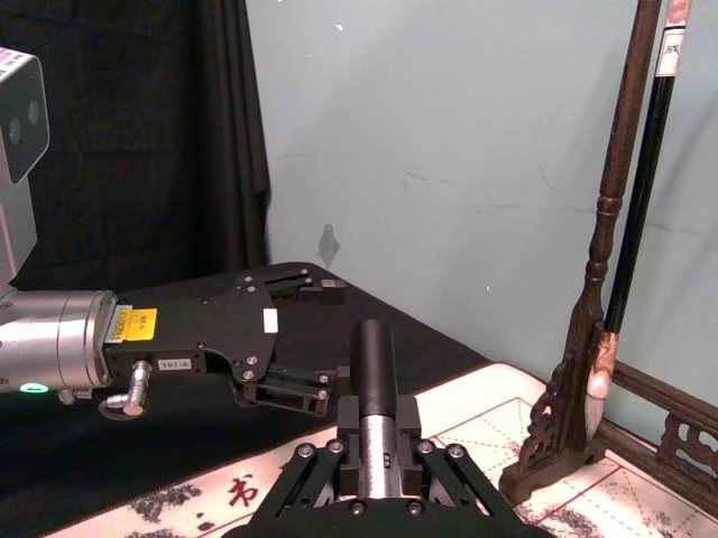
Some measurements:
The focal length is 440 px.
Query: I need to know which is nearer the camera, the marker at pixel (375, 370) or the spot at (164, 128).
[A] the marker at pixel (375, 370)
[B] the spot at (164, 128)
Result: [A] the marker at pixel (375, 370)
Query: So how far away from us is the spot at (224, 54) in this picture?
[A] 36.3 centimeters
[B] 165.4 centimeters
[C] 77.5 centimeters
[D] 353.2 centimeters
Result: [C] 77.5 centimeters
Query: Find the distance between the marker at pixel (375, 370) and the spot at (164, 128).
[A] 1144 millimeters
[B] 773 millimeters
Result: [B] 773 millimeters
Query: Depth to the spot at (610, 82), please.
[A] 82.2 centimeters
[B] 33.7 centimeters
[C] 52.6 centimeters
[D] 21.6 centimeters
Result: [B] 33.7 centimeters
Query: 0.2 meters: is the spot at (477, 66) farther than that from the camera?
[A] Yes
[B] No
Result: [A] Yes
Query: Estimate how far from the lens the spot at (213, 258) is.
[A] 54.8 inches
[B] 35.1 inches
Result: [B] 35.1 inches
